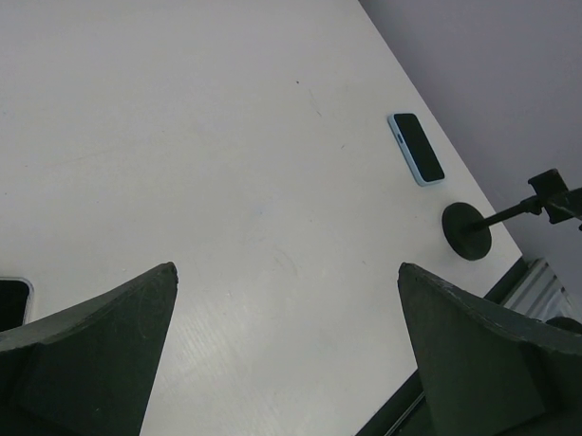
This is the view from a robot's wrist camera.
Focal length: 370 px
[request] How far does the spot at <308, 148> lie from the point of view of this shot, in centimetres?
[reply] Somewhere near 58.4 cm.
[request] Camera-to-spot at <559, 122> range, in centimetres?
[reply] 66.2 cm.
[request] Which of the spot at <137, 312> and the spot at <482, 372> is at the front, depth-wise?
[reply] Closer: the spot at <482, 372>
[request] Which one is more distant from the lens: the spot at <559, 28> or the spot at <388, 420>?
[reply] The spot at <559, 28>, I'd say.
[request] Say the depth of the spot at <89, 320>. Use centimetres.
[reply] Maybe 8.8 cm.
